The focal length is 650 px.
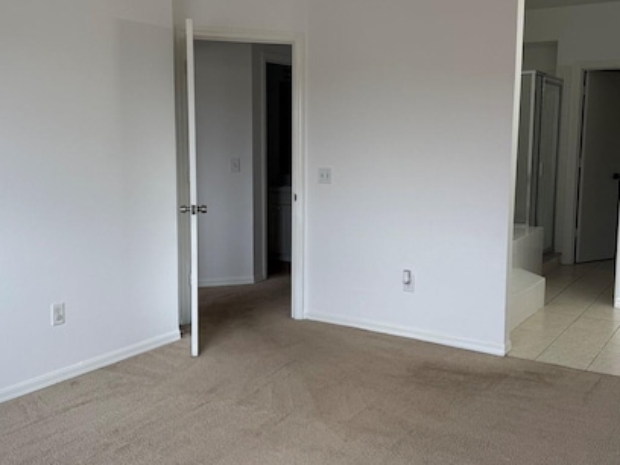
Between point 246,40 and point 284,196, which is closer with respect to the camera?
point 246,40

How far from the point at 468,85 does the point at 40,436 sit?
9.30 feet

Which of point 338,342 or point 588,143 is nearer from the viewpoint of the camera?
point 338,342

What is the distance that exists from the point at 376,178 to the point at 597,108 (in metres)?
3.50

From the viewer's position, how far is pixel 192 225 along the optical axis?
369 cm

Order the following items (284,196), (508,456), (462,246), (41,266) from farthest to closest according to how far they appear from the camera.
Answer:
(284,196) → (462,246) → (41,266) → (508,456)

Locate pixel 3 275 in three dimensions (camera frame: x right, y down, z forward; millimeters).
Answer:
(-1443, 203, 3114)

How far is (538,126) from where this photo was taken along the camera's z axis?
6052mm

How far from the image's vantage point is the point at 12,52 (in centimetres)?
304

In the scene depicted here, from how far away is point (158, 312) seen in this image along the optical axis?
397 cm

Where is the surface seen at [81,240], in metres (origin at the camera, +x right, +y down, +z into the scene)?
(-1.20, 0.04, 3.45)

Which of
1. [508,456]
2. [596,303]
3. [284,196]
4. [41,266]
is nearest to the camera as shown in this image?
[508,456]

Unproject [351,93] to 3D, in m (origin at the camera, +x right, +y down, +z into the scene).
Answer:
(0.27, -0.90, 4.16)

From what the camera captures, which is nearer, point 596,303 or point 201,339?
point 201,339

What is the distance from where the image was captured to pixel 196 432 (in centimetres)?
284

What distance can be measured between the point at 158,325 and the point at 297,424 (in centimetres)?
141

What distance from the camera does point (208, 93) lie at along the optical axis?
525cm

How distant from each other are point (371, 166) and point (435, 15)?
991mm

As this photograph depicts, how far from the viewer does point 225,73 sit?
17.4ft

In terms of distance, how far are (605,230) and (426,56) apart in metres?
3.90

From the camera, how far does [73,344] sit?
348 cm

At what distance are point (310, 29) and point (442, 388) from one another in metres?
2.42

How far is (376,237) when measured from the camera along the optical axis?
4207mm
